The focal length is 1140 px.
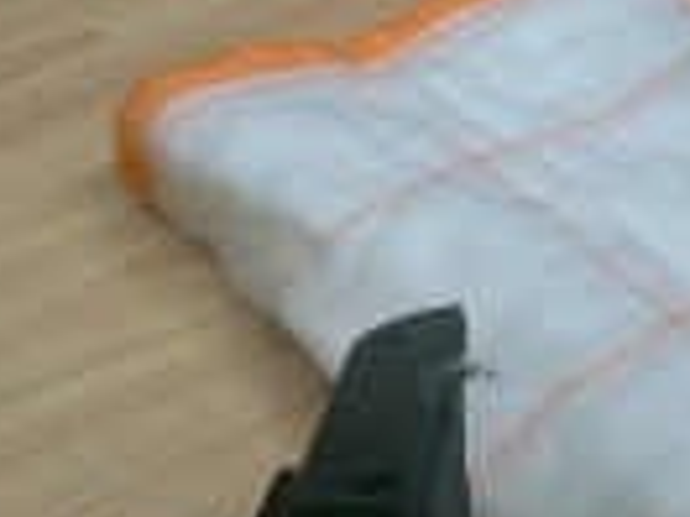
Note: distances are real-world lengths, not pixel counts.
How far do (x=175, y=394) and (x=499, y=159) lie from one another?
7.0 centimetres

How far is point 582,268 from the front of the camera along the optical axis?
0.602 feet

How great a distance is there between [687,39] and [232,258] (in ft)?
0.36

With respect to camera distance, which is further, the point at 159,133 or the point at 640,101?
the point at 640,101

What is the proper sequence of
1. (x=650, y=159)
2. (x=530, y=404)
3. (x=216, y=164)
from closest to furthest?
(x=530, y=404)
(x=216, y=164)
(x=650, y=159)

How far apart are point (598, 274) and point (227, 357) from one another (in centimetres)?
6.2

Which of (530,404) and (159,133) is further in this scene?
(159,133)

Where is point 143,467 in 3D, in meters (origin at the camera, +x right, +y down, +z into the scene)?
(-0.030, 0.032, 0.175)

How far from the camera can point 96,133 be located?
0.22 m

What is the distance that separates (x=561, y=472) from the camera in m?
0.16

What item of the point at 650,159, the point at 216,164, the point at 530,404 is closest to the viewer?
the point at 530,404

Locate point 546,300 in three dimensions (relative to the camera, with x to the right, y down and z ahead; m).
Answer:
(0.032, 0.007, 0.177)

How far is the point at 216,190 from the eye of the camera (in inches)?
7.36

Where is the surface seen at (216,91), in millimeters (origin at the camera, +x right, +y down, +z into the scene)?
(-20, -28, 200)

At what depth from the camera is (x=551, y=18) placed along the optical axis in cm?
23.5

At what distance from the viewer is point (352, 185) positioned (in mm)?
186

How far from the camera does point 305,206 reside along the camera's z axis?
18.1 cm

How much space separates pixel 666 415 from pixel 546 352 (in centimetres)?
2.0

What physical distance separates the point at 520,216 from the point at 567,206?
0.037ft

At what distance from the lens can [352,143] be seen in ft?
0.64

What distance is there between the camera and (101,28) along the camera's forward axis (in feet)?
0.80
